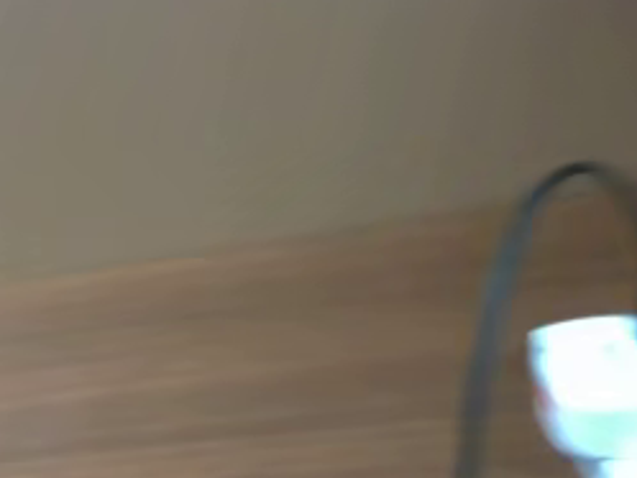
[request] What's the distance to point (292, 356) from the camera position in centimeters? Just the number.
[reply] 48.3
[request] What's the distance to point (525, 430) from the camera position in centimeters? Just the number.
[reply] 40.1
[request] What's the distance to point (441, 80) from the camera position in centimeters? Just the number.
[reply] 59.6
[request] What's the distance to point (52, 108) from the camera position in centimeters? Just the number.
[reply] 57.8
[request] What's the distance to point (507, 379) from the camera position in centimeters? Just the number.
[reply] 43.9
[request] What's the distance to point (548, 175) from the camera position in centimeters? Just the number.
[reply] 63.2
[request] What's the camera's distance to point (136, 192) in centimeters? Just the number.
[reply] 61.0
